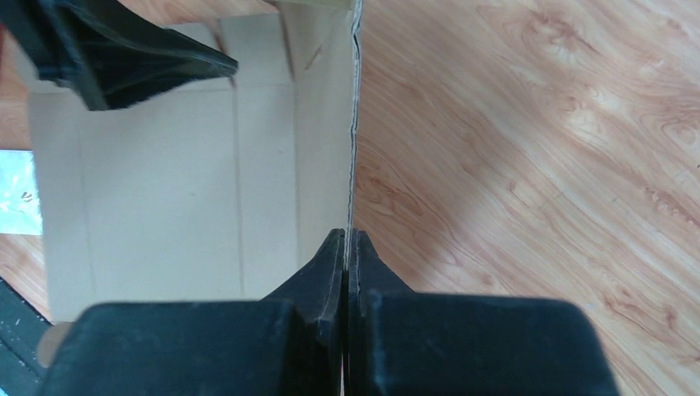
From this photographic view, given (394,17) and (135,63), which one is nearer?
(135,63)

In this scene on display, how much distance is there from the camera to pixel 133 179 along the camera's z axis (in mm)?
365

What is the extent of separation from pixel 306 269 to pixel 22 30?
6.61 inches

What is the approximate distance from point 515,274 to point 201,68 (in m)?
0.29

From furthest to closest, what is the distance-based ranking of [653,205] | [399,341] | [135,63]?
1. [653,205]
2. [135,63]
3. [399,341]

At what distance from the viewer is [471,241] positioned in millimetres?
305

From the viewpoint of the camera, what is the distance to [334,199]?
13.06 inches

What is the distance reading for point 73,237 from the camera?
39.0cm

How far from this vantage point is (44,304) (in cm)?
41.1

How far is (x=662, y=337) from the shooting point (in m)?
0.28

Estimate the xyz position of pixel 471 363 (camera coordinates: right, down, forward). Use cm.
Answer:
(1.1, 1.4, 3.0)

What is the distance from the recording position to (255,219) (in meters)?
0.35

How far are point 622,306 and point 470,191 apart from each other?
0.505ft

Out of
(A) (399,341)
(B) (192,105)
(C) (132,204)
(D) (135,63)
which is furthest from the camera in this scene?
(C) (132,204)

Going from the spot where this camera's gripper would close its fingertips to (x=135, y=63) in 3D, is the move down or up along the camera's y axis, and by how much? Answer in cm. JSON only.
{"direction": "up", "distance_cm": 9.0}

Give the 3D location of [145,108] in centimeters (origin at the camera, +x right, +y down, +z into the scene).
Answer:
(-19.9, -8.6, 34.8)

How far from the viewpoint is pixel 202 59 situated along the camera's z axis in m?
0.21

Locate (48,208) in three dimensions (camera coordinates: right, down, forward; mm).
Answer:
(-331, 14, 389)

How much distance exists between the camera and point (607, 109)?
271 mm

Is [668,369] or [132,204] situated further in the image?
[132,204]

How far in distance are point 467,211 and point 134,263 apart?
34.7 centimetres

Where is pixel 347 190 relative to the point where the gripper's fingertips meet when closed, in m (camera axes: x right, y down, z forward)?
(0.007, -0.023, 0.179)

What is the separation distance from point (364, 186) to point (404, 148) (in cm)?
4.9

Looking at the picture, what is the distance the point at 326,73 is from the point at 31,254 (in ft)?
1.31

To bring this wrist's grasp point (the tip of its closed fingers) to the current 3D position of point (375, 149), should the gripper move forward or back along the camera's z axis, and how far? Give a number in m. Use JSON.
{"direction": "forward", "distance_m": 0.162}

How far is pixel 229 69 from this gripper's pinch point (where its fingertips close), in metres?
0.14

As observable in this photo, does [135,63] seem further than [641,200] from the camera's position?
No
